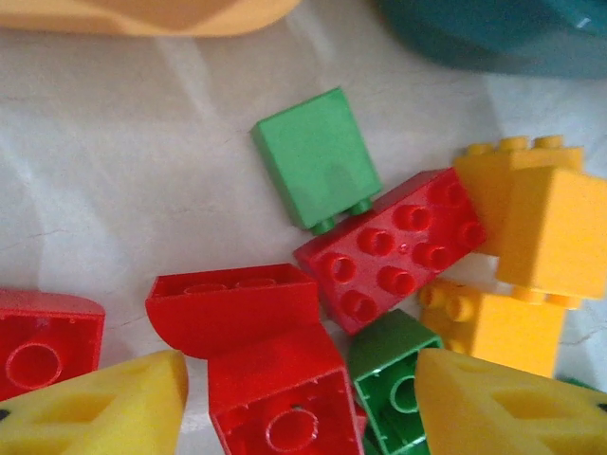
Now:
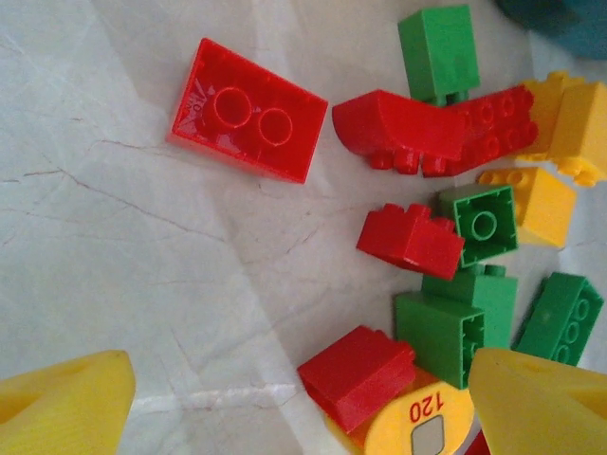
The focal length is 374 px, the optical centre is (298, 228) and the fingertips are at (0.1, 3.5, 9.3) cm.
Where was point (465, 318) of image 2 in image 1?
out of view
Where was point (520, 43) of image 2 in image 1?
[467, 86]
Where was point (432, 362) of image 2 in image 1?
out of view
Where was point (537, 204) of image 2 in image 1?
[488, 340]
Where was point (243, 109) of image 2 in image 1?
out of view
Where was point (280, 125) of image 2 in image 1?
[42, 362]
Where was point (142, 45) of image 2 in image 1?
out of view
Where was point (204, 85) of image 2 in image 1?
out of view
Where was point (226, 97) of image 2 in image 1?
out of view
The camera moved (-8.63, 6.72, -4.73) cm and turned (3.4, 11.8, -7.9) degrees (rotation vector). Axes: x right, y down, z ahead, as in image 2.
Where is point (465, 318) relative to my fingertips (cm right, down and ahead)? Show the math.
Match in image 1: out of view, so can't triangulate
Estimated depth ≈ 14.9 cm
Right of the camera = (x - centre x) · depth / focal length = (465 - 298) · 14.9 / 374 = 6.7 cm
Down from the camera = (y - centre y) · depth / focal length = (318 - 228) · 14.9 / 374 = 3.6 cm
From the fingertips = (right, down, depth) - fingertips = (6.7, 3.6, 14.9) - (0.1, 3.5, 9.3) = (6.6, 0.1, 5.6) cm
Would closing now pinch that exact spot? no
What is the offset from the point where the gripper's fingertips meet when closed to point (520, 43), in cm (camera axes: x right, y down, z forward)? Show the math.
Match in image 1: (467, 86)
Lens distortion: small
Without the rotation = (467, 86) rotated by (-3.4, -11.8, 7.9) degrees = (394, 137)
Parallax in x = 394 - 520 = -126 px
Pixels from centre = 394 - 298 = 96 px
Depth = (focal length · move right - pixels from centre · move ahead) / parallax = (374 · (-8.63) - 96 · (-4.73)) / (-126) = (-3227.62 - (-454.08)) / (-126) = -2773.54 / (-126) = 22.0 cm
Right of the camera ≈ 13.2 cm
Down from the camera ≈ -11.0 cm
From the fingertips = (right, down, depth) - fingertips = (13.2, -11.0, 22.0) - (0.1, 3.5, 9.3) = (13.1, -14.5, 12.7) cm
Would closing now pinch that exact spot? no
